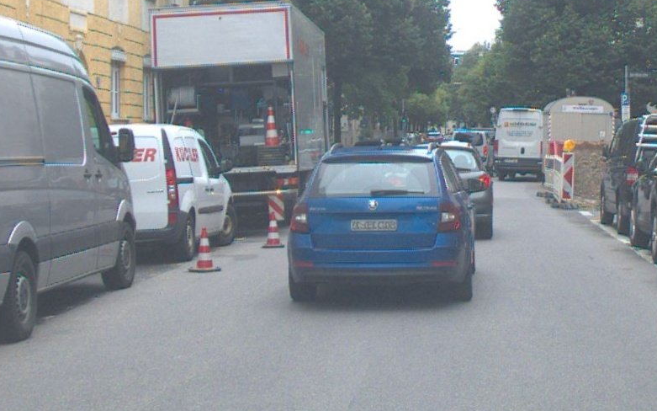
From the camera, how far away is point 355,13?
41103 mm

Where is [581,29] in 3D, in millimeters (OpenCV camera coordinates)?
(10523, -6950, 55736)

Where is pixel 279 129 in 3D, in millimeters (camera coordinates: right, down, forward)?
(-860, -1292, 24262)

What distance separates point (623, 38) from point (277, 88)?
3318 cm

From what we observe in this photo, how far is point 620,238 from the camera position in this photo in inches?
849

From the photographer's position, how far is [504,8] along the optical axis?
5909 centimetres

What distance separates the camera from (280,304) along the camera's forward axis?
13.0m

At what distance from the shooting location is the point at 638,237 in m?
19.6

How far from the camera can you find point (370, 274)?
1202 centimetres

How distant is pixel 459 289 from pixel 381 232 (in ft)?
3.70

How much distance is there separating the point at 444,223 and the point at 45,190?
3.46 metres

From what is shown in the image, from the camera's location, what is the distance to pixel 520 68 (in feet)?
189

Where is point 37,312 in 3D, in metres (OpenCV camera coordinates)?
(-2.40, 0.83, 11.56)

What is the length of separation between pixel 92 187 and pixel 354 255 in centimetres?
284

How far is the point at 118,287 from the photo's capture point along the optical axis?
591 inches

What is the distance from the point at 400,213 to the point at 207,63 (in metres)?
12.9

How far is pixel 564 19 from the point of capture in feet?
183

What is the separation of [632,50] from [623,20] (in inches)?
51.3
